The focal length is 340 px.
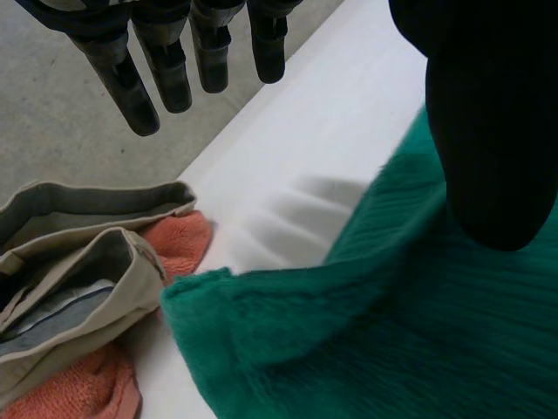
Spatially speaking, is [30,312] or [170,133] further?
[170,133]

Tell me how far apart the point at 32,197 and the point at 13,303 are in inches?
2.93

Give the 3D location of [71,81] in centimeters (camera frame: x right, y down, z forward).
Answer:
(-33.5, -21.0, 54.4)

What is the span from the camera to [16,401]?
204 millimetres

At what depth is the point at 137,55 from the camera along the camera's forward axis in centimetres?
57.4

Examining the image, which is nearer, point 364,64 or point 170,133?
point 364,64

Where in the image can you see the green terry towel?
[392, 341]

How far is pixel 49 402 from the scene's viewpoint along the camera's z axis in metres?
0.193

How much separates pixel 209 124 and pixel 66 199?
41.8 cm

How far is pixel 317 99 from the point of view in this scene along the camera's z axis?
365mm

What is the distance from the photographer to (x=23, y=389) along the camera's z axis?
0.209m

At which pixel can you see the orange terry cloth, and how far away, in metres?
(179, 245), 0.277 metres

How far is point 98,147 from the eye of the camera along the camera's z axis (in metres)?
0.580

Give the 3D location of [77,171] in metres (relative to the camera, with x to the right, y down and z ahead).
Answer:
(-0.343, -0.069, 0.574)

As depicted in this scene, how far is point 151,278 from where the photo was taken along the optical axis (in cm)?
21.3

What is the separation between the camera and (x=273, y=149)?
356mm

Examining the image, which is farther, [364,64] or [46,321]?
[364,64]

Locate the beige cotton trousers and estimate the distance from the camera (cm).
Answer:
[79, 279], 22.6 cm

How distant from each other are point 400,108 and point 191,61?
1.601ft

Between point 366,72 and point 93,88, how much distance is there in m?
0.461
